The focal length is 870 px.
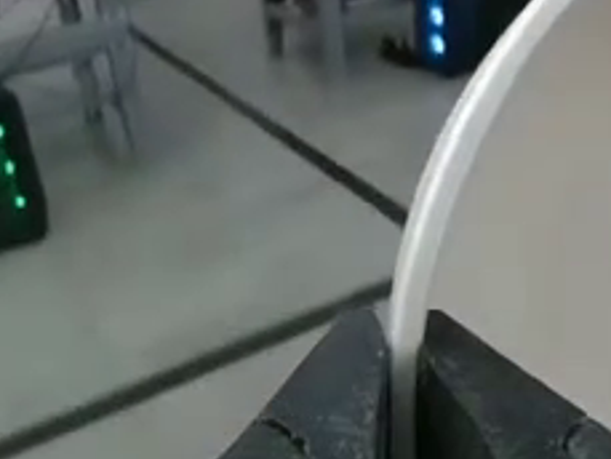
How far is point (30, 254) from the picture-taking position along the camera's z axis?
2553mm

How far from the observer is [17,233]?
8.461 feet

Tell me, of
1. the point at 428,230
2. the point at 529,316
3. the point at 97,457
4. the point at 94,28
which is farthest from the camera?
the point at 94,28

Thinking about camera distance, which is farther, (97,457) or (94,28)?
(94,28)

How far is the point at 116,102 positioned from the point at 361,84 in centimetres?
97.3

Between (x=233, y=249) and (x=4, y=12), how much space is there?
4.411 feet

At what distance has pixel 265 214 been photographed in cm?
258.6

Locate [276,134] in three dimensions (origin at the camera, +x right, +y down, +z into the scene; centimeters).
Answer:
(-10.4, -33.7, 306.0)

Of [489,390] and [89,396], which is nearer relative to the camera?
[489,390]

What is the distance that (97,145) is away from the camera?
3.169m

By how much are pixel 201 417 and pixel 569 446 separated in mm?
1851

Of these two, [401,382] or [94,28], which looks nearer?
[401,382]

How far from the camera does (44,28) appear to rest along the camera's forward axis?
2.652 m

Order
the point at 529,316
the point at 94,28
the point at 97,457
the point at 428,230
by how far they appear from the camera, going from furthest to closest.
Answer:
the point at 94,28
the point at 97,457
the point at 529,316
the point at 428,230

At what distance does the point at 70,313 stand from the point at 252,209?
0.634 metres

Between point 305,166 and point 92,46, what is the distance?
77.9 centimetres

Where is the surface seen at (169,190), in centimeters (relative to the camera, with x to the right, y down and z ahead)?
(-43.7, -12.6, 278.4)

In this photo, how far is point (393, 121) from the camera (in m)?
3.036

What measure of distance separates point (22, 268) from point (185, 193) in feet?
1.840

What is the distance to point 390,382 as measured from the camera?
8.9cm

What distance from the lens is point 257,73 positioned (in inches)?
141.95

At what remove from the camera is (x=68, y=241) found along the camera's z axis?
8.493ft

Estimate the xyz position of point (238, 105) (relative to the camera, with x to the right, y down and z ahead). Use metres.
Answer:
(-0.260, -0.484, 3.358)
